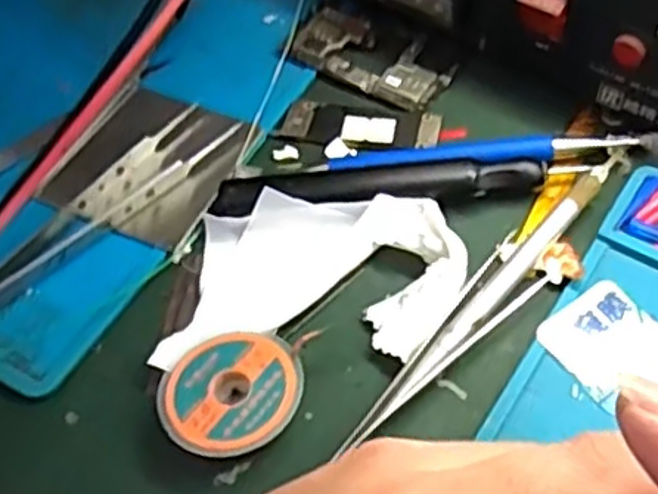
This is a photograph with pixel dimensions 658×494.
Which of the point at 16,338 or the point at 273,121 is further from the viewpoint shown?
the point at 273,121

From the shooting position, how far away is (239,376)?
28.8 centimetres

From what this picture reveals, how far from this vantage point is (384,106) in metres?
0.359

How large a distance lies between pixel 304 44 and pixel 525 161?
0.116 metres

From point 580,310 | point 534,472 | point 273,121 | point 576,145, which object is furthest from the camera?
point 273,121

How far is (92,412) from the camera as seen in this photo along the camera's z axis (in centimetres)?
30.0

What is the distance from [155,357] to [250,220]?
0.061m

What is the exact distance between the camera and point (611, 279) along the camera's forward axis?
29.9cm

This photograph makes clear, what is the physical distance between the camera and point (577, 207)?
31.0cm

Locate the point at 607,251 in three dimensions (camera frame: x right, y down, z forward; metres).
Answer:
(0.102, 0.002, 0.307)

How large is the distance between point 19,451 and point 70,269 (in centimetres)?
6.7

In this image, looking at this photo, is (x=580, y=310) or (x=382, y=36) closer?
(x=580, y=310)

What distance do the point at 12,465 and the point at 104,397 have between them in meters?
0.034

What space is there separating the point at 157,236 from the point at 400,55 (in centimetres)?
12.9

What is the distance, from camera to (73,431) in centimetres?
29.6

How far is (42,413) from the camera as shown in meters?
0.301

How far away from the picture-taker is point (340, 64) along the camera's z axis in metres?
0.372

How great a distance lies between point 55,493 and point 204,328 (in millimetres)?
69

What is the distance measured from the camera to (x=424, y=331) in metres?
0.292

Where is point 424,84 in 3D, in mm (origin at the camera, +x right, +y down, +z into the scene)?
(41, -69, 363)

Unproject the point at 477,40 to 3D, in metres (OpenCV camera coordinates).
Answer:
(0.062, -0.087, 0.352)

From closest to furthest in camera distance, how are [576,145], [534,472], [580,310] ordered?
[534,472]
[580,310]
[576,145]

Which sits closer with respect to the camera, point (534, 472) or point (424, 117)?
point (534, 472)
